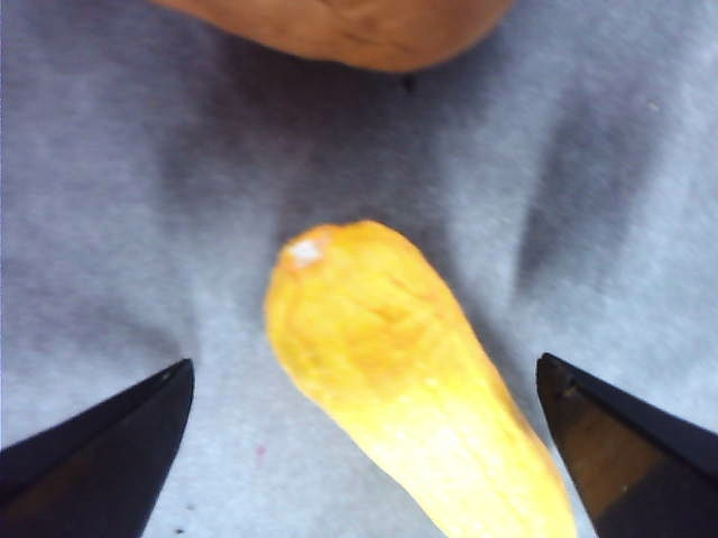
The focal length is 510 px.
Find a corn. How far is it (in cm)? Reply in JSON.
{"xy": [404, 380], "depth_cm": 10.4}
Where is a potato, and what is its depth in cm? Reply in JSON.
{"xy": [348, 28], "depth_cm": 8.3}
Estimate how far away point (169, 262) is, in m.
0.13
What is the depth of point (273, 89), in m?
0.12
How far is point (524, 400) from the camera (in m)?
0.17
